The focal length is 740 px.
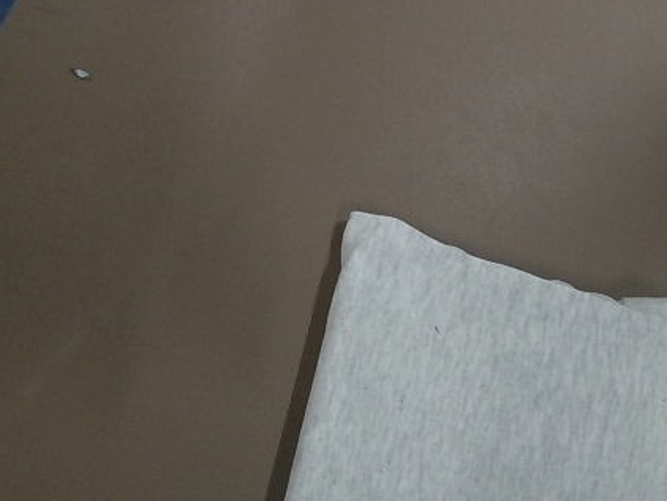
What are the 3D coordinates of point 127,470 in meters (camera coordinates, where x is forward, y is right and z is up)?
(0.237, -0.064, -0.069)

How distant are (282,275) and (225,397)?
48 mm

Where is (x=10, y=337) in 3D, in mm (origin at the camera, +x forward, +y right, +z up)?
(237, -101, -27)

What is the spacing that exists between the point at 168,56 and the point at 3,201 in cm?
8.1

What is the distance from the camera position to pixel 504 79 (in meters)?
0.33

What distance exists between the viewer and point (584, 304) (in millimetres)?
302

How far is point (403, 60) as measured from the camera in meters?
0.32

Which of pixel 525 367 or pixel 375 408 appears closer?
pixel 375 408

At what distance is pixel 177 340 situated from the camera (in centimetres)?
25.3

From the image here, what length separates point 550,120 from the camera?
1.094ft

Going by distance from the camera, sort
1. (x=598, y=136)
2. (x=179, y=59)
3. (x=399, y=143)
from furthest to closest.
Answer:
(x=598, y=136) > (x=399, y=143) > (x=179, y=59)

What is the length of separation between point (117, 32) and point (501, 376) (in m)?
0.20

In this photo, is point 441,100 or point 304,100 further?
point 441,100

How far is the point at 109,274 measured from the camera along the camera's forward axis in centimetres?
25.2

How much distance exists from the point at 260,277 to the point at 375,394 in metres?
0.06

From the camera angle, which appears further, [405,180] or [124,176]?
[405,180]

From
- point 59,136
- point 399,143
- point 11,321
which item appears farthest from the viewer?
point 399,143

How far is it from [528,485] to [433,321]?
0.07 m

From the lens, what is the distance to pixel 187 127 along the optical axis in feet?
0.91

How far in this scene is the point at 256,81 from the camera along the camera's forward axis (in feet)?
0.95

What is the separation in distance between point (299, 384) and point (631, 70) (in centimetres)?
23.4

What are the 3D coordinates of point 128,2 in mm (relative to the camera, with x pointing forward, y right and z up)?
(283, -78, 95)

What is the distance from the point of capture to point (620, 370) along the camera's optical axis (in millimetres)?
302
